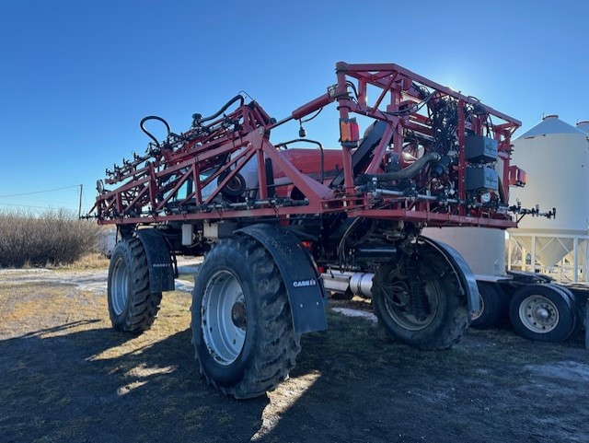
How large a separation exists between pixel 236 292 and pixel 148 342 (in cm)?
202

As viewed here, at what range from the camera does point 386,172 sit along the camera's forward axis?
400 centimetres

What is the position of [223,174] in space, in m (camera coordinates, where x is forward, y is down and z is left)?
(5.49, -0.59, 0.90)

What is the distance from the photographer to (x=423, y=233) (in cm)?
927

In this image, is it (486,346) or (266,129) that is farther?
(486,346)

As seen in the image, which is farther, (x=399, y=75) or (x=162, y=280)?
(x=162, y=280)

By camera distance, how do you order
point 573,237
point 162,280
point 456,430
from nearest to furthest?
point 456,430
point 162,280
point 573,237

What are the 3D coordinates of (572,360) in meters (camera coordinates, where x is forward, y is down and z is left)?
(5.25, 1.68, -3.36)

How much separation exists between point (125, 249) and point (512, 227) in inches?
201

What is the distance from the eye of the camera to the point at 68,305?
8680 millimetres

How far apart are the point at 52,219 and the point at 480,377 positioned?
22.8m

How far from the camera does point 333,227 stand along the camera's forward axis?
4539 mm

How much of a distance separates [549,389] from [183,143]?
16.9 feet

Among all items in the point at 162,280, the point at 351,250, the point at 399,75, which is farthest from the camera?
the point at 162,280

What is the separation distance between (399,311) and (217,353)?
2.70 metres

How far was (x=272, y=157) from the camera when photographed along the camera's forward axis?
13.7 feet

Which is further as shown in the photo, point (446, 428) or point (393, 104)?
point (393, 104)

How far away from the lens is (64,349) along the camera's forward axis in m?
5.41

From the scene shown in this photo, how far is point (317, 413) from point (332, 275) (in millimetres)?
5400

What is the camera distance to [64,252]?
21.7 meters

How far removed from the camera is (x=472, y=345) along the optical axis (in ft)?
19.2

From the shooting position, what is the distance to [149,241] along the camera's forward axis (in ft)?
19.7

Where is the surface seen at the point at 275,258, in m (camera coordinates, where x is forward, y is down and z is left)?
(3.63, 0.31, 0.16)
